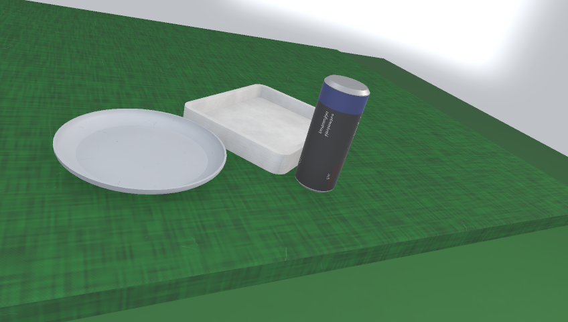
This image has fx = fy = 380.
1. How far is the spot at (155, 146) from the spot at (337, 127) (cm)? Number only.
22
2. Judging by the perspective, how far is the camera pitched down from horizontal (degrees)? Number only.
28
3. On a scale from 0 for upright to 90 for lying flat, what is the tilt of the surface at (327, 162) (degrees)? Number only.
0
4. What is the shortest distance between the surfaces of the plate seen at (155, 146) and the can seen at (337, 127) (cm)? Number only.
9
